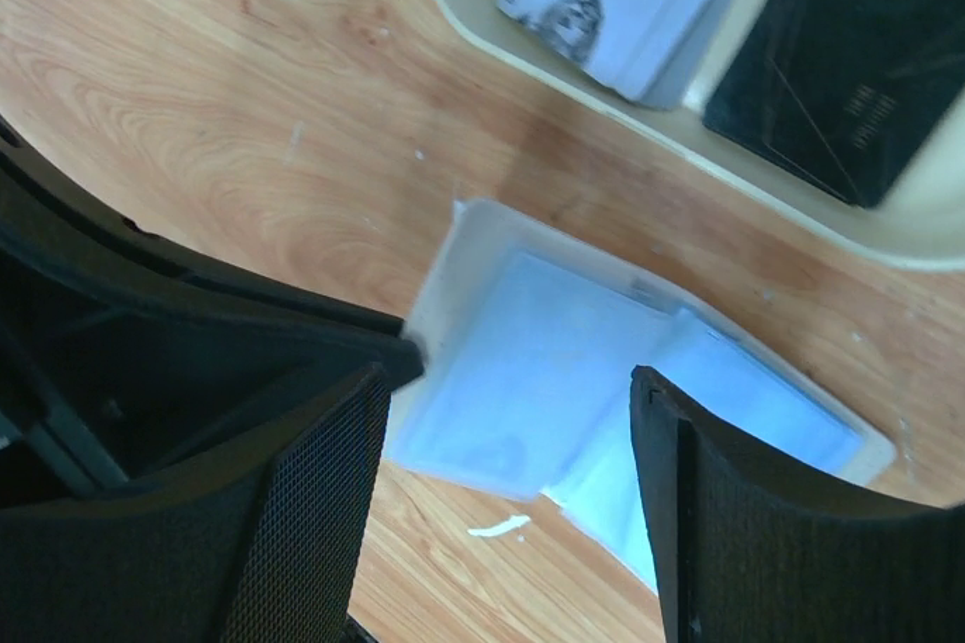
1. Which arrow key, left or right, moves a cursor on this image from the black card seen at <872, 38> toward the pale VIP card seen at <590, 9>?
left
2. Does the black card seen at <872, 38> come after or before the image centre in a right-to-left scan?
before
